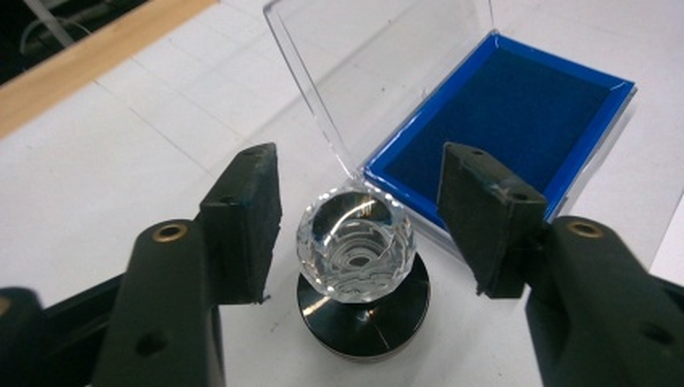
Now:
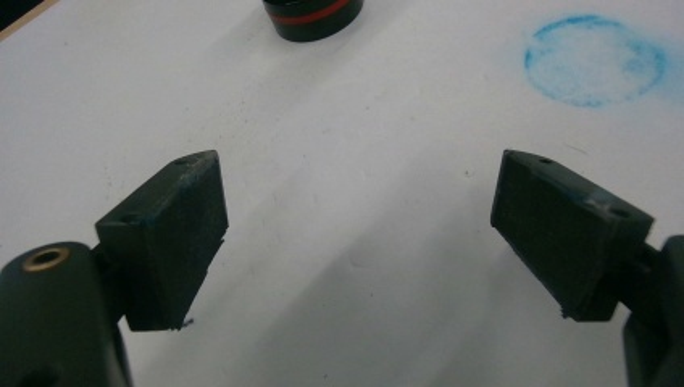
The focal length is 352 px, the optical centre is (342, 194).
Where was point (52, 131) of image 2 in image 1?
out of view
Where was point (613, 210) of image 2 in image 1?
on the gripper
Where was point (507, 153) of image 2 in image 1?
on the gripper
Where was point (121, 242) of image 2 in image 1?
on the gripper
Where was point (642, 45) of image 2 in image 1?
out of view
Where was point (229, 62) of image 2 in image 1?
[247, 367]
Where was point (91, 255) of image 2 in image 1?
on the gripper
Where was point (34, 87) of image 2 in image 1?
out of view
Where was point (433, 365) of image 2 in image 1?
out of view
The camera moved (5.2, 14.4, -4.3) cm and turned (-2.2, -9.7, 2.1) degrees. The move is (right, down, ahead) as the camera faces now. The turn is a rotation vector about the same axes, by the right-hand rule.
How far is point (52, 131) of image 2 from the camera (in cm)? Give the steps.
Match in image 1: out of view, so can't triangulate
Estimated depth ~ 21.1 cm
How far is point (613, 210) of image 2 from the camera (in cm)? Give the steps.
Match in image 1: it moves with the camera, so can't triangulate
Estimated depth ~ 6.8 cm
